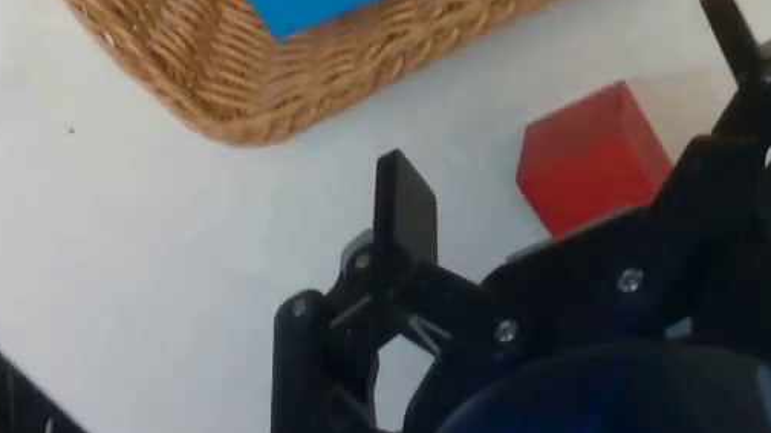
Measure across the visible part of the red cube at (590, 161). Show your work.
Real size ≈ 6.4 cm
Edge pixels: (524, 193), (653, 133)
Size in the image = √((653 - 524)² + (193 - 133)²) = 142 px
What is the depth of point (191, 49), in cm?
38.3
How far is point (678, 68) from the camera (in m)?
0.396
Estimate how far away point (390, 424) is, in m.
0.550
